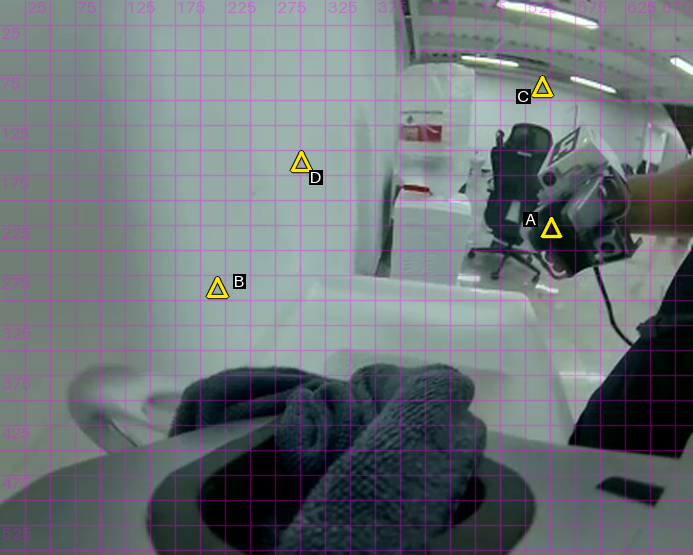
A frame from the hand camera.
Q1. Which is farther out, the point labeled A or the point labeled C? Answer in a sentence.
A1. Comparing the point labeled A with the point labeled C, the object at greater depth is the point labeled C.

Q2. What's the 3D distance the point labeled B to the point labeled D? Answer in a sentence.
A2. As the crow flies, the point labeled B to the point labeled D is 31.9 centimetres.

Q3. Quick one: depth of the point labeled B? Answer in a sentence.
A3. From the look of it, the point labeled B is 31.8 centimetres from the camera.

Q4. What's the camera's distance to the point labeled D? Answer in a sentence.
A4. The range from the camera to the point labeled D is 50.4 centimetres.

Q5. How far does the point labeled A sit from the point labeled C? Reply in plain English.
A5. Straight-line distance, the point labeled C to the point labeled A: 451.3 centimetres.

